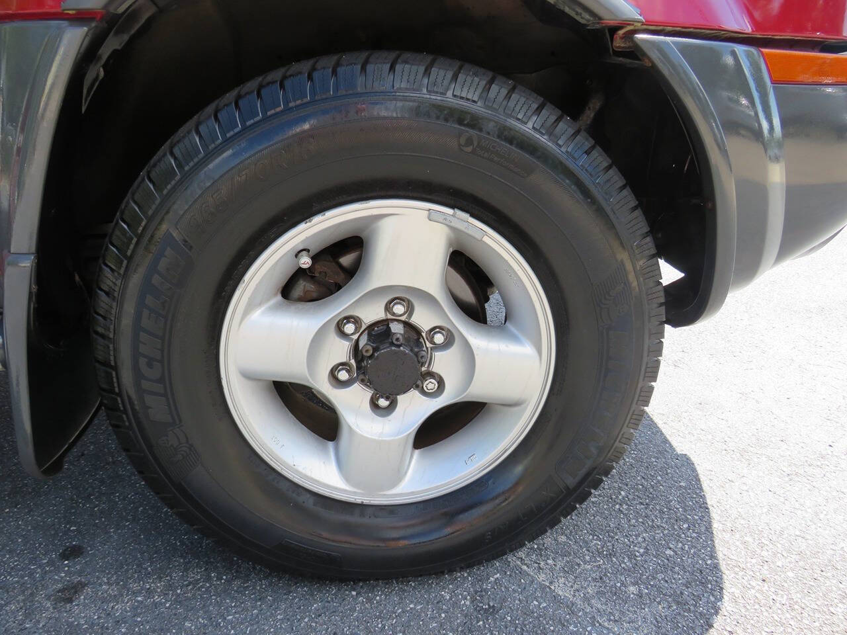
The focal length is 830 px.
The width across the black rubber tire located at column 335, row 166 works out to 0.719 m.
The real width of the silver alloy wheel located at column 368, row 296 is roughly 0.452 m.
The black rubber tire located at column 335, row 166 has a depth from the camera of 1.033 m.
